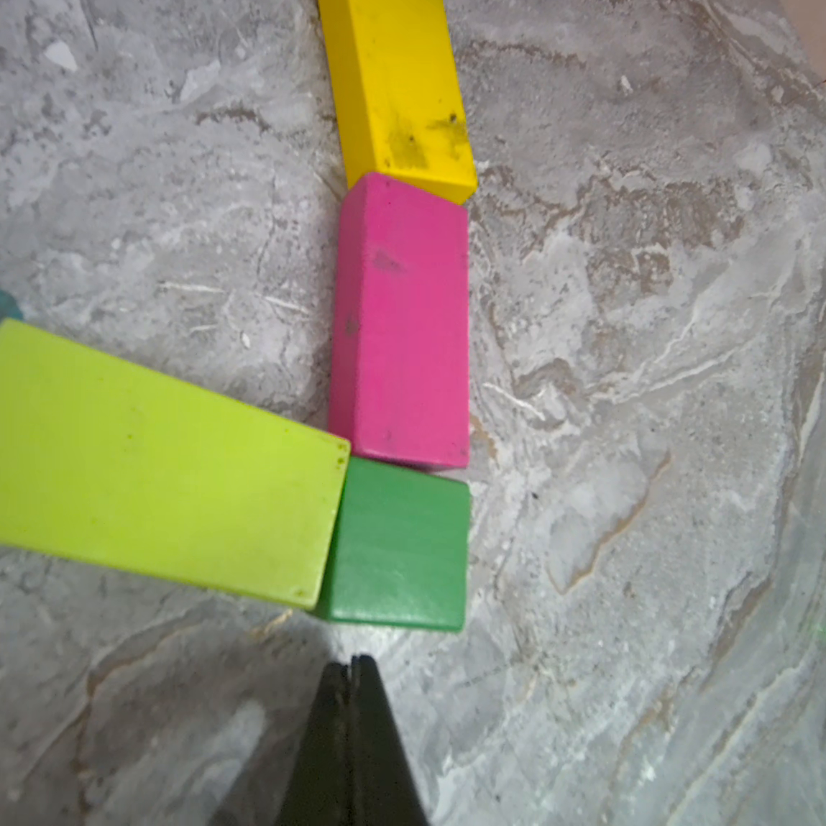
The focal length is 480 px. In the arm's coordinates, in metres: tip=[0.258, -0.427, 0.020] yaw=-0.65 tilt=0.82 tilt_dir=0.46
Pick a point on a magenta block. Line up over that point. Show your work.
Magenta block: pixel (400, 321)
Going straight down, the gripper lands at: (340, 672)
Gap right in the picture ≈ 0.006 m
Gap up in the picture ≈ 0.066 m
Picture right, in the arm's axes = (cos(yaw), sin(yaw)) = (cos(-0.65), sin(-0.65)) = (0.796, -0.605)
Picture up, in the arm's axes = (-sin(yaw), cos(yaw)) = (0.605, 0.796)
Move = gap right * picture right + gap up * picture up = 0.006 * (0.796, -0.605) + 0.066 * (0.605, 0.796) = (0.045, 0.049) m
Goal = tip + move = (0.258, -0.427) + (0.045, 0.049) = (0.303, -0.378) m
Length of the move = sqrt(0.045^2 + 0.049^2) = 0.067 m
Already lined up (within 0.02 m)? 0.067 >= 0.02, so no
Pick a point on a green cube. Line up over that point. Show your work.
Green cube: pixel (397, 546)
Going straight down, the gripper lands at: (340, 672)
Gap right in the picture ≈ 0.005 m
Gap up in the picture ≈ 0.024 m
Picture right, in the arm's axes = (cos(yaw), sin(yaw)) = (cos(-0.65), sin(-0.65)) = (0.796, -0.605)
Picture up, in the arm's axes = (-sin(yaw), cos(yaw)) = (0.605, 0.796)
Move = gap right * picture right + gap up * picture up = 0.005 * (0.796, -0.605) + 0.024 * (0.605, 0.796) = (0.018, 0.016) m
Goal = tip + move = (0.258, -0.427) + (0.018, 0.016) = (0.276, -0.411) m
Length of the move = sqrt(0.018^2 + 0.016^2) = 0.024 m
Already lined up (within 0.02 m)? 0.024 >= 0.02, so no
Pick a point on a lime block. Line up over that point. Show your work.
Lime block: pixel (134, 464)
Going straight down, the gripper lands at: (340, 672)
Gap right in the picture ≈ -0.042 m
Gap up in the picture ≈ 0.036 m
Picture right, in the arm's axes = (cos(yaw), sin(yaw)) = (cos(-0.65), sin(-0.65)) = (0.796, -0.605)
Picture up, in the arm's axes = (-sin(yaw), cos(yaw)) = (0.605, 0.796)
Move = gap right * picture right + gap up * picture up = -0.042 * (0.796, -0.605) + 0.036 * (0.605, 0.796) = (-0.012, 0.054) m
Goal = tip + move = (0.258, -0.427) + (-0.012, 0.054) = (0.246, -0.373) m
Length of the move = sqrt((-0.012)^2 + 0.054^2) = 0.055 m
Already lined up (within 0.02 m)? 0.055 >= 0.02, so no
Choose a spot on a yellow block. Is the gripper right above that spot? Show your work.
Yellow block: pixel (393, 68)
Going straight down, the gripper lands at: (340, 672)
Gap right in the picture ≈ 0.005 m
Gap up in the picture ≈ 0.126 m
Picture right, in the arm's axes = (cos(yaw), sin(yaw)) = (cos(-0.65), sin(-0.65)) = (0.796, -0.605)
Picture up, in the arm's axes = (-sin(yaw), cos(yaw)) = (0.605, 0.796)
Move = gap right * picture right + gap up * picture up = 0.005 * (0.796, -0.605) + 0.126 * (0.605, 0.796) = (0.080, 0.097) m
Goal = tip + move = (0.258, -0.427) + (0.080, 0.097) = (0.338, -0.330) m
Length of the move = sqrt(0.080^2 + 0.097^2) = 0.126 m
Lined up (within 0.02 m)? 0.126 >= 0.02, so no
